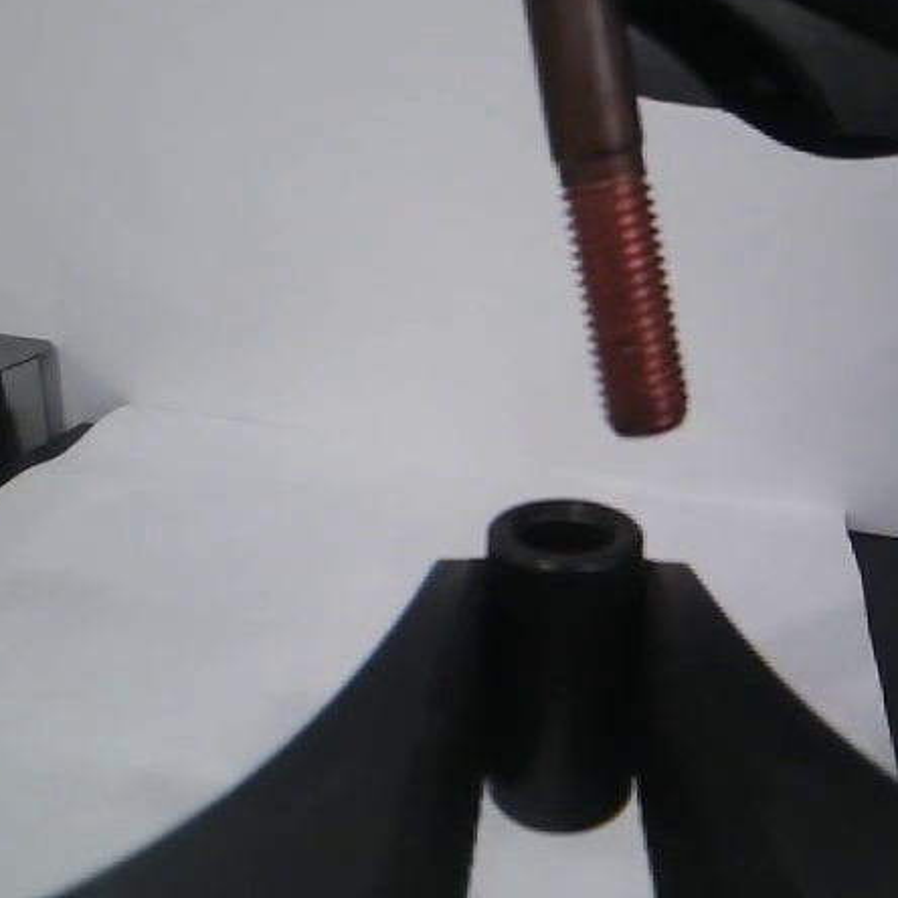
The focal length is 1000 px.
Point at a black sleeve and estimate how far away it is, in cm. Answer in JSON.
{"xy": [561, 686], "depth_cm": 10.4}
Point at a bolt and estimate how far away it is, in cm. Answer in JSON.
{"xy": [615, 249], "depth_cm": 10.7}
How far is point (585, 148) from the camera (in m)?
0.107
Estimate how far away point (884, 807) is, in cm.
7.0
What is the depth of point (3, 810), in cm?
43.0
